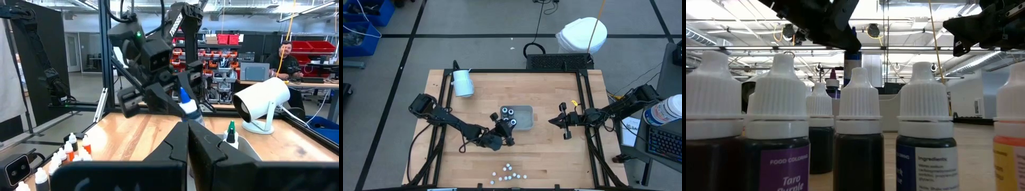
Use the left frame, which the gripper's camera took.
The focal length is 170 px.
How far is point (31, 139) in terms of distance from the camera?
85.23 inches

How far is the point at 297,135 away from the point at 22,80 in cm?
274.6

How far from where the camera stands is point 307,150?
0.475 metres

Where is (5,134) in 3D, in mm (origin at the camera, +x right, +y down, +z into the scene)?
(-1871, 433, 1930)

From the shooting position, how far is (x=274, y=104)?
537 mm

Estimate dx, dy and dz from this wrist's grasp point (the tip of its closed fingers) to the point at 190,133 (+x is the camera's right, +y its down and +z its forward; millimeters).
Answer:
(-1, 1, -22)

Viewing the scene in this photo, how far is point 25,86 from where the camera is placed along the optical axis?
2151 mm

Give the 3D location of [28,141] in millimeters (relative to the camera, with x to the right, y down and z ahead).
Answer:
(-1761, 567, 2112)

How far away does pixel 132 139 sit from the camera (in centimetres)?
51.9

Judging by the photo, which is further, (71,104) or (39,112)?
(39,112)

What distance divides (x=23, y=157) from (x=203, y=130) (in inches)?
16.25

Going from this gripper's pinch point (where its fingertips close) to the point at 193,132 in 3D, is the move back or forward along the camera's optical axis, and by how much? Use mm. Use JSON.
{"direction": "back", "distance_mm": 24}

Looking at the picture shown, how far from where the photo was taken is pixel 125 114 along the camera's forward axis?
30.9 centimetres

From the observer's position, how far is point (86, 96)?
3065 millimetres

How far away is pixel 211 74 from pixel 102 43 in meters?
1.744

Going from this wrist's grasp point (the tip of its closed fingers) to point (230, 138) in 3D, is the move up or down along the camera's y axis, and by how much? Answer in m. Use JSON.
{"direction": "down", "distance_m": 0.056}

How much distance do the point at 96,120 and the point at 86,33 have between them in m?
4.363

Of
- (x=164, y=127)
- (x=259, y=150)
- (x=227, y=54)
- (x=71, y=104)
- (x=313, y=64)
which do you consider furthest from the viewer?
(x=313, y=64)

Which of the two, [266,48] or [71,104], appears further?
[266,48]

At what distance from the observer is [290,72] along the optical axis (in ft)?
7.406

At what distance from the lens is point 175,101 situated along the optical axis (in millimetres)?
285

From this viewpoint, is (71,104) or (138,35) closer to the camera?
(138,35)

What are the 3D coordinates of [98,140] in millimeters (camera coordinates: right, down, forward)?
(-212, 131, 505)

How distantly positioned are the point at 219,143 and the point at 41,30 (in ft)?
9.067

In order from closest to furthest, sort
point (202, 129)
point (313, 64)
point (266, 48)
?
point (202, 129)
point (313, 64)
point (266, 48)

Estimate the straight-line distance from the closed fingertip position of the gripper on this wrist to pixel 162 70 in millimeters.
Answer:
228

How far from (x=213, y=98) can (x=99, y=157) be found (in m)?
2.078
